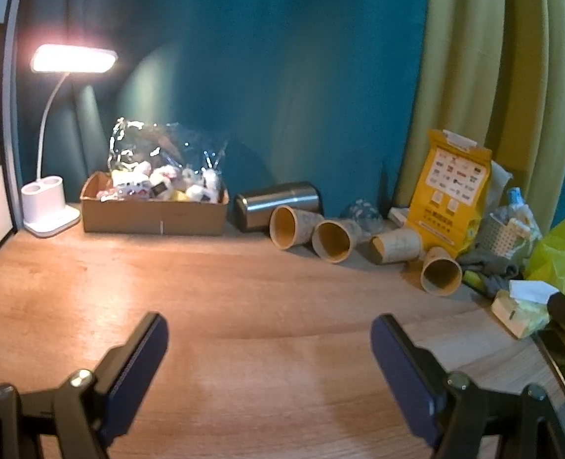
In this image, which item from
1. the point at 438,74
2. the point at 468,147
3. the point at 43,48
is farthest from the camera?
the point at 438,74

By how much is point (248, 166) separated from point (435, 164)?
1.301 ft

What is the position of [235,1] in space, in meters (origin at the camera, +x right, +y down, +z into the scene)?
(-0.077, -0.403, 0.418)

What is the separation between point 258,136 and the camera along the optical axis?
579 millimetres

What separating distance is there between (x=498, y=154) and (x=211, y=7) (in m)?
0.812

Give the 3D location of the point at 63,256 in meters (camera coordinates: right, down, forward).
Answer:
(-0.331, 0.038, 0.370)

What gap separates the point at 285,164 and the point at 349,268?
0.844 ft

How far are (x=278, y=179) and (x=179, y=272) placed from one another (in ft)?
1.043

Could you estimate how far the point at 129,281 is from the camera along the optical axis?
36.5 cm

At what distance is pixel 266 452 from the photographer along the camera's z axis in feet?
0.677

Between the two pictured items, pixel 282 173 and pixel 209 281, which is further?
pixel 282 173

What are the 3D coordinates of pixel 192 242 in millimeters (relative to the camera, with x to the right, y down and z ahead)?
(-149, 21, 485)

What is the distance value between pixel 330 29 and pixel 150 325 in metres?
0.592

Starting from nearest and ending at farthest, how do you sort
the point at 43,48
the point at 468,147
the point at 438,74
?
the point at 43,48
the point at 468,147
the point at 438,74

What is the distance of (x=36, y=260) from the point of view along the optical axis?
34.3 centimetres

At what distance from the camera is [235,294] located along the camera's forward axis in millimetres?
395

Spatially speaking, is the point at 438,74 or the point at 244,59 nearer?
the point at 244,59

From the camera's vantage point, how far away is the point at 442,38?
1.751 ft

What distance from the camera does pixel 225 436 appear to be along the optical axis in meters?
0.213

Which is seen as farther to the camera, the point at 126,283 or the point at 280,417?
the point at 126,283

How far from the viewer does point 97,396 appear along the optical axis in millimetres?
62

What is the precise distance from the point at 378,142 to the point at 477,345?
0.474 m

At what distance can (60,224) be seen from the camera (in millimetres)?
421
